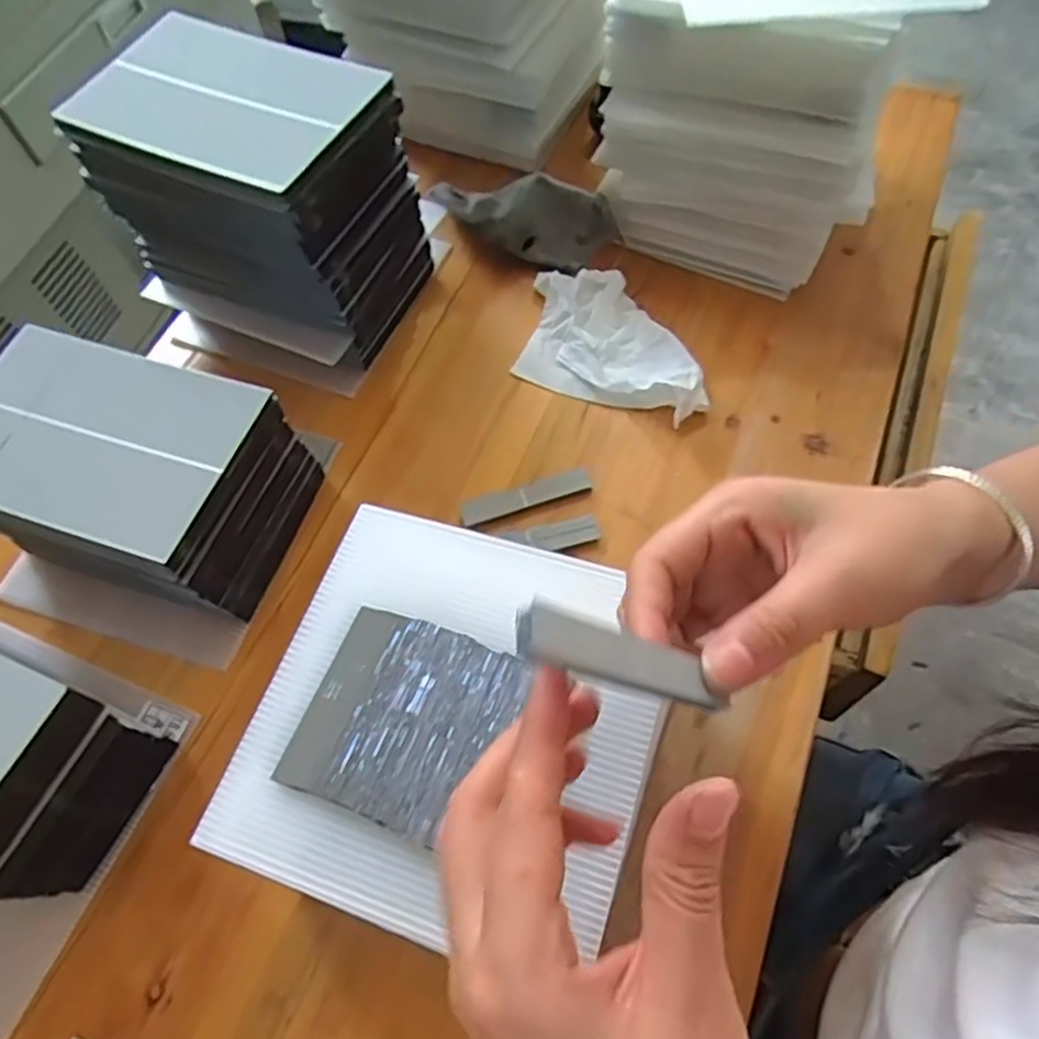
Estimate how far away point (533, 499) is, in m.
0.440
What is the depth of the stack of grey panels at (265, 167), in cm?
47.2
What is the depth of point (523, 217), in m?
0.514
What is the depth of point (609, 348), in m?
0.475
